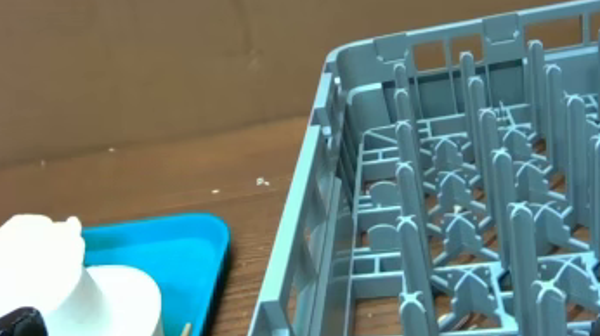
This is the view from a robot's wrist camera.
(1) Farther one, the surface at (163, 148) or the surface at (113, 226)?
Solution: the surface at (163, 148)
(2) Would the surface at (176, 89) be farther from the viewpoint than the surface at (370, 130)? (yes/no)
Solution: yes
(3) How much distance lies between the surface at (198, 241) and the surface at (113, 226), point to point?
Solution: ~8.3 cm
(4) the camera and the surface at (184, 118) more than 40 cm apart? (yes/no)
Solution: yes
(5) Which is nearer in depth, the surface at (198, 241) or the surface at (144, 129)?
Solution: the surface at (198, 241)
(6) If you stretched a string from the surface at (176, 89) straight to the surface at (184, 118), how long would it be?
Solution: ~3.8 cm
